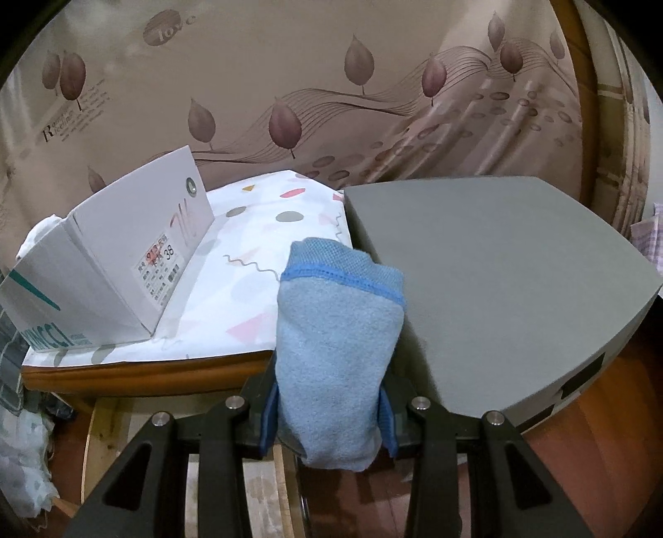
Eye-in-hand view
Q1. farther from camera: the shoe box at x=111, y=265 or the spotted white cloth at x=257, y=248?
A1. Looks like the spotted white cloth.

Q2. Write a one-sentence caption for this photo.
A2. A gripper holds a rolled-up light blue fabric item in front of a white box and a large grey object.

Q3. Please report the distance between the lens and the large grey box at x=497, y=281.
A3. About 19.4cm.

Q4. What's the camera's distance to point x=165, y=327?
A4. 16.8cm.

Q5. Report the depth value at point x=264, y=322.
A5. Around 15.8cm.

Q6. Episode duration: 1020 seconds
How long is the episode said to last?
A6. 1020 seconds

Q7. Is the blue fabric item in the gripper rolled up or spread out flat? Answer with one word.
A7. Rolled

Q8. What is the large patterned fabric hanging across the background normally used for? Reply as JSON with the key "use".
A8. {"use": "covering a window or screening off an area"}

